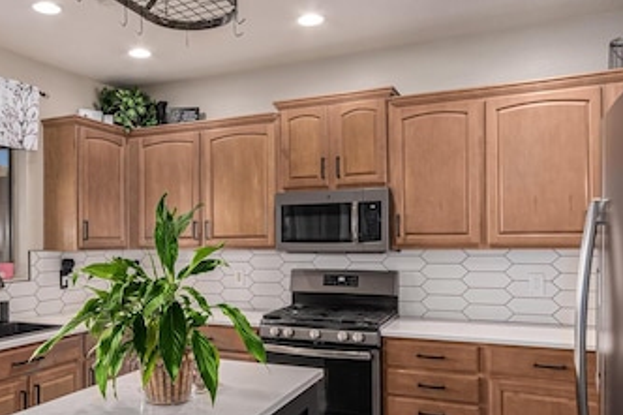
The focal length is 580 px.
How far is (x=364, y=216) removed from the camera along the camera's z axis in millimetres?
3805

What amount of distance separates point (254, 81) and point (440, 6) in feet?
5.20

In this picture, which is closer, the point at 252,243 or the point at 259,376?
the point at 259,376

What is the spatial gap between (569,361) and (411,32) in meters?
2.17

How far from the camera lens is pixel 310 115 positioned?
4002mm

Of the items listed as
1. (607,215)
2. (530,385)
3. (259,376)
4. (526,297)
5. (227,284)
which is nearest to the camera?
(607,215)

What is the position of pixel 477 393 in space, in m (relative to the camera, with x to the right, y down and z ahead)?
(0.90, 1.04, 3.34)

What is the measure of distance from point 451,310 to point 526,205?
87 cm

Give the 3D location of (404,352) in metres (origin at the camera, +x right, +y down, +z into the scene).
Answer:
(0.52, 0.85, 3.46)

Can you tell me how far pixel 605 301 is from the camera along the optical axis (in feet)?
5.45

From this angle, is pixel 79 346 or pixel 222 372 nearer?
pixel 222 372

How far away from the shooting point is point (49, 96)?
4.09 meters

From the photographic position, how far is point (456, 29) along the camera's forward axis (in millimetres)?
3904

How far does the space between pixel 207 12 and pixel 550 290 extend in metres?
2.66

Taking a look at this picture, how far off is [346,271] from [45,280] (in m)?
2.18

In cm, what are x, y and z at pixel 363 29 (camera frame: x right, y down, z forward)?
(30, -112, 381)

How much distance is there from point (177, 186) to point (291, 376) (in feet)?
8.31

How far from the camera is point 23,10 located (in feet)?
10.2

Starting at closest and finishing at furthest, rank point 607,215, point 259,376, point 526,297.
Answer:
point 607,215
point 259,376
point 526,297

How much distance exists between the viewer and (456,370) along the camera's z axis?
133 inches

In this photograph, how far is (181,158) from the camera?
435 cm

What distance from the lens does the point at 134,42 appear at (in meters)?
3.77

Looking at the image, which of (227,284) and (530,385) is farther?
(227,284)
